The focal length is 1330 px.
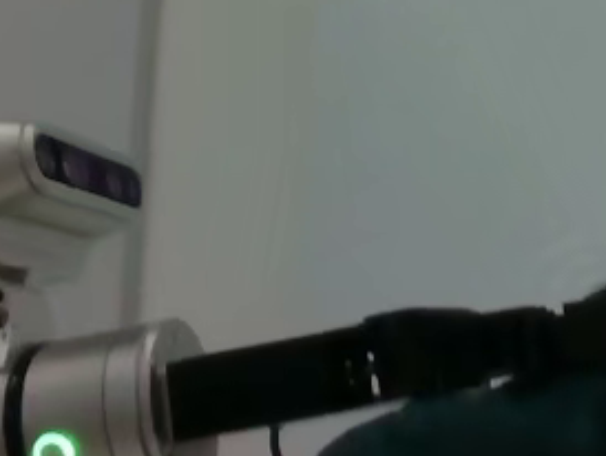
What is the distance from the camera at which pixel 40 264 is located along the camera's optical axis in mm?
476

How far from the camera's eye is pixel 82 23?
1.44m

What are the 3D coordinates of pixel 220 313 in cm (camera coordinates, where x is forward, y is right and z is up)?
(126.2, -7.5, -7.7)

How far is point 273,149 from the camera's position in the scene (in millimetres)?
1177

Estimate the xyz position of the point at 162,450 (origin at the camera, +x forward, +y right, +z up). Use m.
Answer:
(0.433, -0.042, -0.068)

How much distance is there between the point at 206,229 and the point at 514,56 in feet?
1.63

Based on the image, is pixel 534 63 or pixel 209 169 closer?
pixel 534 63

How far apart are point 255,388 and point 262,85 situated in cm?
79.3

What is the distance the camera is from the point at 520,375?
0.41m

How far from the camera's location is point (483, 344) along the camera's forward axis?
41.5cm

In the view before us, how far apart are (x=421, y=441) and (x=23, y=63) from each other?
1107 millimetres

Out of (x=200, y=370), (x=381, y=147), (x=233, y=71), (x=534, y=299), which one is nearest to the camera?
(x=200, y=370)

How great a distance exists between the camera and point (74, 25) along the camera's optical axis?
1434 mm

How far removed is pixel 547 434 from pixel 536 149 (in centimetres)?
48.8

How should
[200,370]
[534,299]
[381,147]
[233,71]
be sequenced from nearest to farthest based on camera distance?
[200,370]
[534,299]
[381,147]
[233,71]

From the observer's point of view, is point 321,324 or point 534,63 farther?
point 321,324

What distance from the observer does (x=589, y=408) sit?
384 millimetres

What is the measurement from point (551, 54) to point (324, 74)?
29.6 centimetres

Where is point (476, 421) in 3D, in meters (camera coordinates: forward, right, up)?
(0.386, 0.050, -0.055)

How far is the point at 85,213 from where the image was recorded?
477 millimetres

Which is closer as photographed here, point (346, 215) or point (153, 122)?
point (346, 215)

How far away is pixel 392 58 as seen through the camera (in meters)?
1.01

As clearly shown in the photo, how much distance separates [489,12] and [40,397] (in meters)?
0.54
